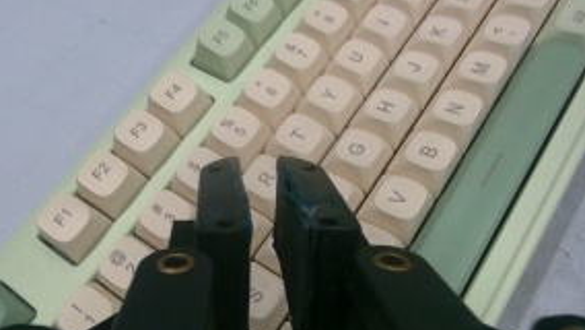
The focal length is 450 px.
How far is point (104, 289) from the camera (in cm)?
13.7
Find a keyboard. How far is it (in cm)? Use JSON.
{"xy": [429, 83], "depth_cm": 14.9}
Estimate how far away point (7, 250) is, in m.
0.150
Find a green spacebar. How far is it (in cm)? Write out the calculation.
Position in the image: (452, 242)
Endpoints: (472, 143), (526, 173)
Apparent size = √((526 - 472)² + (173 - 143)²) = 62 px
Real size ≈ 1.7 cm
Depth = focal length × real size / apparent size = 450 × 1.7 / 62 = 12.3 cm
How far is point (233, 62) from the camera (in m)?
0.163
